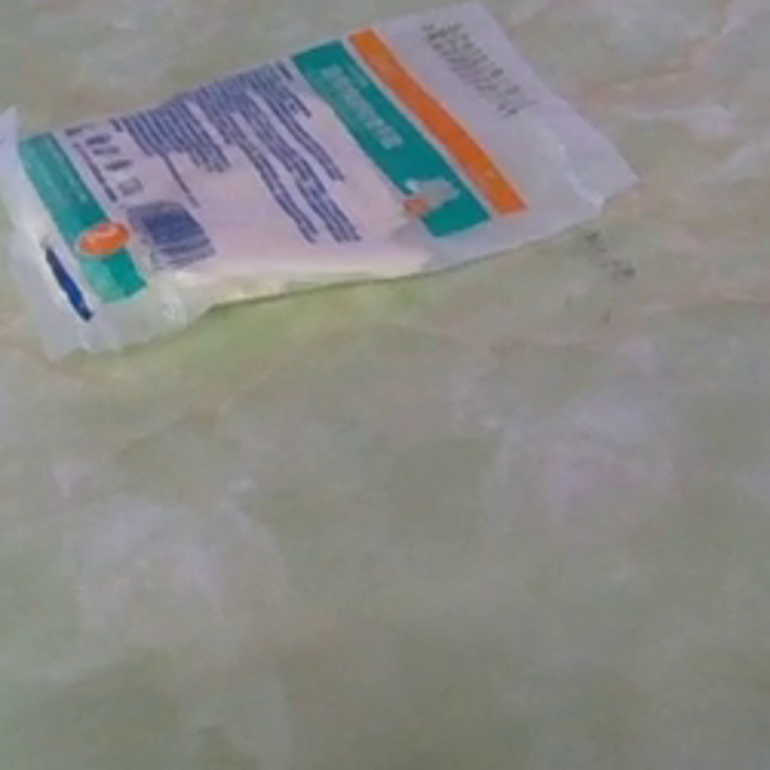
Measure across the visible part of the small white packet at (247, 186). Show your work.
Physical size: about 12.5 cm
Opposite edges: (17, 241), (572, 109)
Size in pixels = sqrt((572 - 17)^2 + (241 - 109)^2) = 570 px
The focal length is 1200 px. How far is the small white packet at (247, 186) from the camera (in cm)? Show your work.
Distance from the camera = focal length * physical size / size in pixels = 1200 * 12.5 / 570 = 26.3 cm
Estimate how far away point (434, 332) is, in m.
0.23
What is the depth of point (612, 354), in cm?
22.6
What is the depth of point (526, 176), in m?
0.26
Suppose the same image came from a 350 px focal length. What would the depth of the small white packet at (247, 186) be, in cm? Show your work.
Distance from the camera = focal length * physical size / size in pixels = 350 * 12.5 / 570 = 7.7 cm
